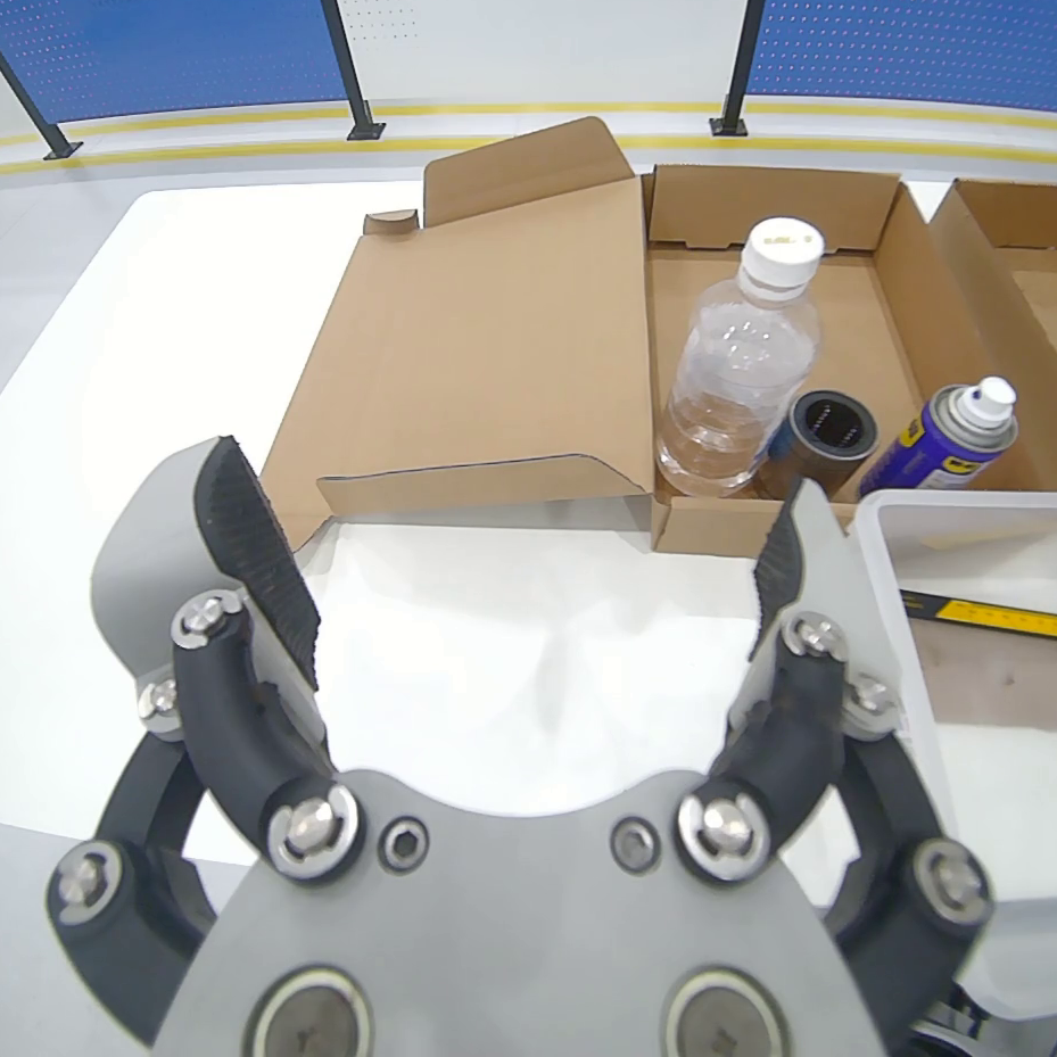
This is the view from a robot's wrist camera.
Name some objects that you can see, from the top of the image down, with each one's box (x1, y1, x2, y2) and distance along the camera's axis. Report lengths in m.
- open cardboard box: [263, 118, 991, 555], 0.389 m
- clear plastic bottle: [658, 218, 824, 496], 0.254 m
- blue spray can: [859, 377, 1018, 496], 0.272 m
- black cylindrical container: [758, 390, 878, 498], 0.325 m

